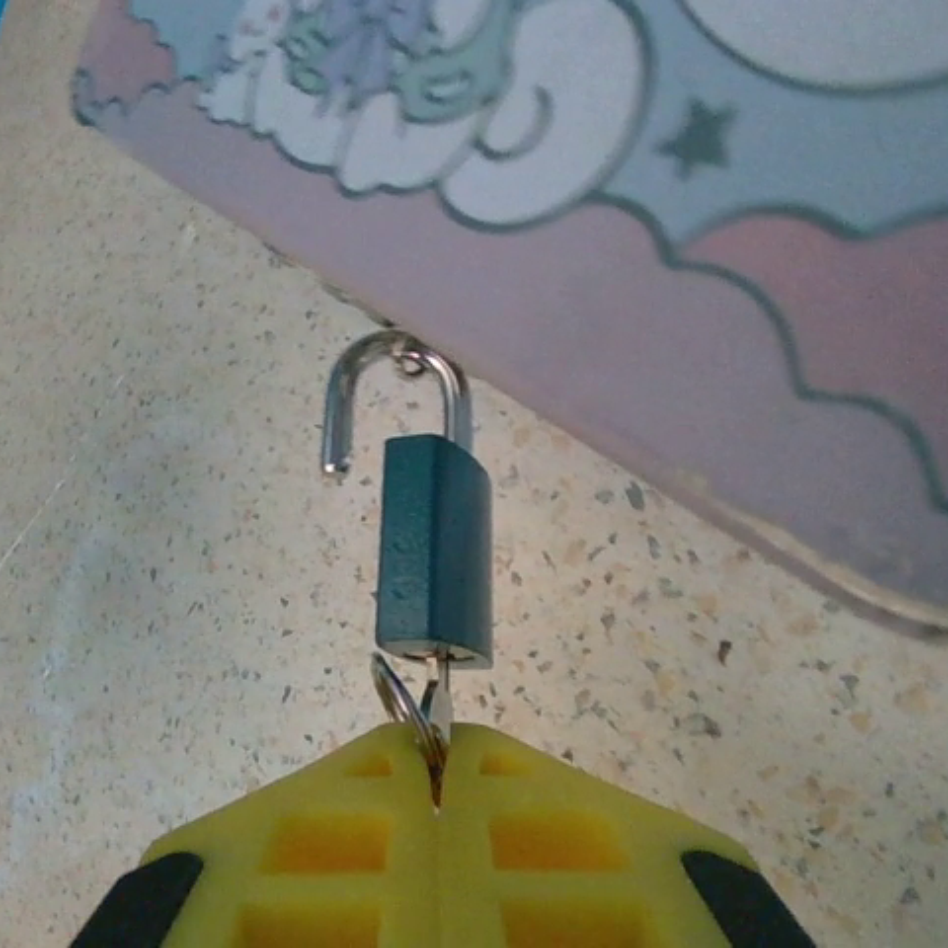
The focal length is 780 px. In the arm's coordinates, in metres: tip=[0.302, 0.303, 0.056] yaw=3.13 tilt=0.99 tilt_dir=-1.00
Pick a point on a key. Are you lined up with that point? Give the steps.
Key: at (439, 696)
Spot straight below the gripper: (618, 757)
Gap right in the picture ~ 0.005 m (measured in the arm's xy plane; from this camera angle, the point appears left of the landing spot)
Gap up in the picture ~ 0.008 m
Picture right, in the arm's axes = (cos(yaw), sin(yaw)) = (cos(3.13), sin(3.13)) = (-1.000, 0.012)
Picture up, in the arm's axes = (-sin(yaw), cos(yaw)) = (-0.012, -1.000)
Move = gap right * picture right + gap up * picture up = 0.005 * (-1.000, 0.012) + 0.008 * (-0.012, -1.000) = (-0.005, -0.008) m
Goal = tip + move = (0.302, 0.303) + (-0.005, -0.008) = (0.297, 0.295) m
Length of the move = sqrt((-0.005)**2 + (-0.008)**2) = 0.009 m
Lined up (within 0.02 m)? 0.009 < 0.02, so yes
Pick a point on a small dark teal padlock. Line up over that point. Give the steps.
Small dark teal padlock: at (435, 552)
Spot straight below the gripper: (618, 757)
Gap right in the picture ~ 0.010 m (measured in the arm's xy plane; from this camera angle, the point appears left of the landing spot)
Gap up in the picture ~ 0.023 m
Picture right, in the arm's axes = (cos(yaw), sin(yaw)) = (cos(3.13), sin(3.13)) = (-1.000, 0.012)
Picture up, in the arm's axes = (-sin(yaw), cos(yaw)) = (-0.012, -1.000)
Move = gap right * picture right + gap up * picture up = 0.010 * (-1.000, 0.012) + 0.023 * (-0.012, -1.000) = (-0.010, -0.023) m
Goal = tip + move = (0.302, 0.303) + (-0.010, -0.023) = (0.292, 0.280) m
Length of the move = sqrt((-0.010)**2 + (-0.023)**2) = 0.025 m
Already lined up (within 0.02 m)? 0.025 >= 0.02, so no
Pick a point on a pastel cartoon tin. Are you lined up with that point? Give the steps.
Pastel cartoon tin: at (741, 297)
Spot straight below the gripper: (618, 757)
Gap right in the picture ~ 0.051 m
Gap up in the picture ~ 0.031 m
Picture right, in the arm's axes = (cos(yaw), sin(yaw)) = (cos(3.13), sin(3.13)) = (-1.000, 0.012)
Picture up, in the arm's axes = (-sin(yaw), cos(yaw)) = (-0.012, -1.000)
Move = gap right * picture right + gap up * picture up = 0.051 * (-1.000, 0.012) + 0.031 * (-0.012, -1.000) = (-0.051, -0.030) m
Goal = tip + move = (0.302, 0.303) + (-0.051, -0.030) = (0.251, 0.273) m
Length of the move = sqrt((-0.051)**2 + (-0.030)**2) = 0.059 m
Lined up (within 0.02 m)? 0.059 >= 0.02, so no
